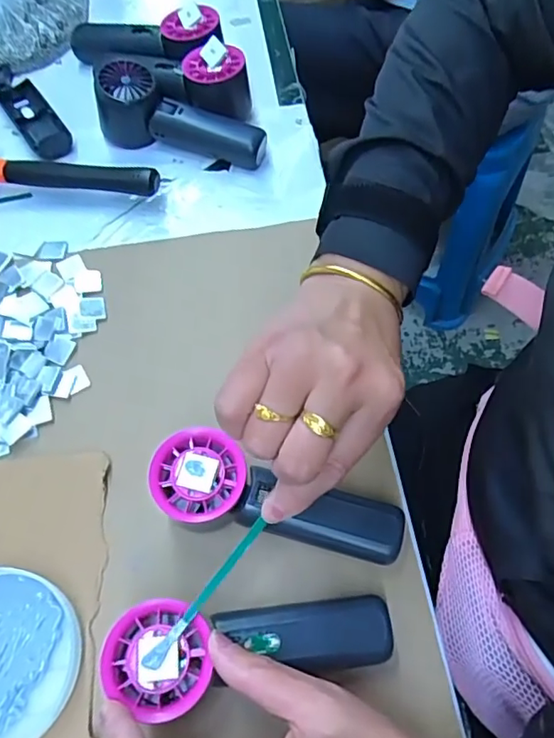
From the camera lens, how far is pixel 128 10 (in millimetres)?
631

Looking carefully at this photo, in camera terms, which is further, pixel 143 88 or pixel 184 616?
pixel 143 88

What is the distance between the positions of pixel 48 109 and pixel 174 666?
508mm

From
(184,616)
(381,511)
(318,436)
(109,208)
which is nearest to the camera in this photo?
(318,436)

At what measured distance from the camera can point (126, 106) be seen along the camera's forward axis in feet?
1.620

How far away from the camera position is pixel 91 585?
1.161 feet

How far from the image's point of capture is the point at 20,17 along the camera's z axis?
58.0 centimetres

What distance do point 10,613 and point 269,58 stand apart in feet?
1.874

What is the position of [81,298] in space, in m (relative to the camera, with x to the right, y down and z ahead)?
(-0.154, -0.056, 0.442)

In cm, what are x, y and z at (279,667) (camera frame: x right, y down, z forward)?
(0.1, 15.0, 27.6)

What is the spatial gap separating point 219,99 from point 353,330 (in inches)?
14.26

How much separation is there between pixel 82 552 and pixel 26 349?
15.9 cm

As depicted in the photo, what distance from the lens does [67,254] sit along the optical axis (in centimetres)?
46.8

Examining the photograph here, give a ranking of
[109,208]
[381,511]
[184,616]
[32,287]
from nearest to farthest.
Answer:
[184,616], [381,511], [32,287], [109,208]

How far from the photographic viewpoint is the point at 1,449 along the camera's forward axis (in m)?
0.391

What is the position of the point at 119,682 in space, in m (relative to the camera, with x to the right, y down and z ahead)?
(-0.080, 0.160, 0.285)

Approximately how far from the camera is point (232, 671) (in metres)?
0.276

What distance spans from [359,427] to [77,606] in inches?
8.67

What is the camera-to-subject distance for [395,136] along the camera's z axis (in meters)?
0.308

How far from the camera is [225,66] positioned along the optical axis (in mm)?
498

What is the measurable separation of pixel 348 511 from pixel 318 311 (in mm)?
128

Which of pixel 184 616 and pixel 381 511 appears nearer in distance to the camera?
pixel 184 616

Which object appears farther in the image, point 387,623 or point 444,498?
point 444,498
